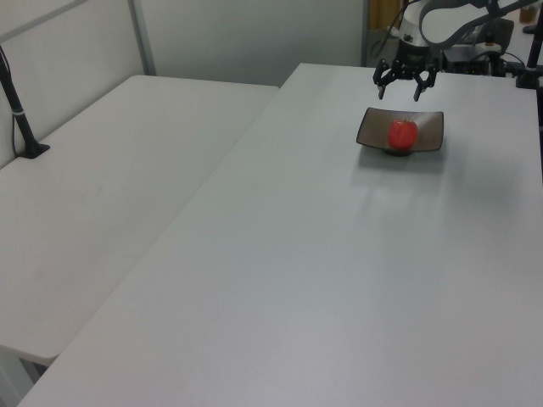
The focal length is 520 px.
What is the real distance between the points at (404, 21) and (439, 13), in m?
0.167
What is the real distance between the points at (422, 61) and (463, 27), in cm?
21.6
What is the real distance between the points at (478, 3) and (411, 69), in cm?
30.0
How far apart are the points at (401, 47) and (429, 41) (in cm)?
15.9
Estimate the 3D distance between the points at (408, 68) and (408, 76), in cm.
2.4
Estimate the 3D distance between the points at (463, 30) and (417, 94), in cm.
31.0
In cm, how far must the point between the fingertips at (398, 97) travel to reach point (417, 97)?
4.7
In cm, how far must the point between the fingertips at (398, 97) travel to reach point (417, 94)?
4.9
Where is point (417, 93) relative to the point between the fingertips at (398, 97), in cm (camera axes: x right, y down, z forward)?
4.5, -0.7, -1.9
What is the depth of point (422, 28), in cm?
106.0
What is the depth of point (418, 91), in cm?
131.5
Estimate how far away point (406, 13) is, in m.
1.168
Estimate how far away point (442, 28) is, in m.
1.026
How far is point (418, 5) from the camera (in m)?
1.127
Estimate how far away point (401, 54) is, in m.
1.226
